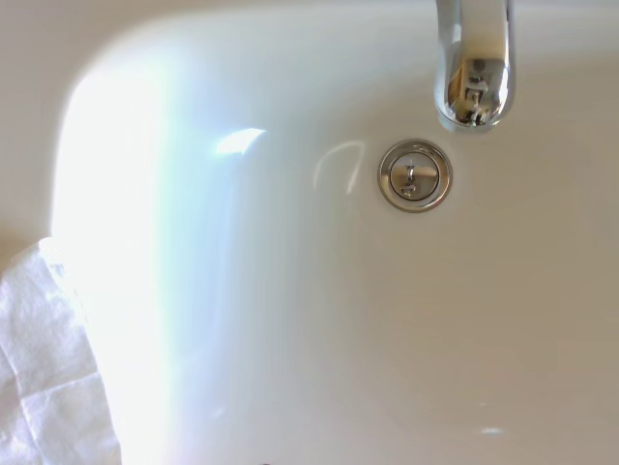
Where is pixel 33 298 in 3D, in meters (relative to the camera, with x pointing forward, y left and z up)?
(0.292, 0.142, -0.031)

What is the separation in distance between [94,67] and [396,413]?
296mm

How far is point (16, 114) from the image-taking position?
307mm

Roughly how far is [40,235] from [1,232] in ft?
0.065

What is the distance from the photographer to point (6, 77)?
308mm

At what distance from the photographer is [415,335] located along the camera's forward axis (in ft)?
1.380

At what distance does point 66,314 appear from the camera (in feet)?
0.974

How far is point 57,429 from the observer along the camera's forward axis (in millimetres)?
294

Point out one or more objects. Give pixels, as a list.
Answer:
- round drain [415, 174]

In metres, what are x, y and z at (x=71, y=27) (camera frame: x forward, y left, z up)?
(0.311, 0.131, 0.111)

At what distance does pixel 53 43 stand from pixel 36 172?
70 millimetres

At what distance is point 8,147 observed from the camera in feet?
1.005

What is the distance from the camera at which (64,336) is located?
297mm

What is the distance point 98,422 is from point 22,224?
110mm

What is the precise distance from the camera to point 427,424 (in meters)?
0.414
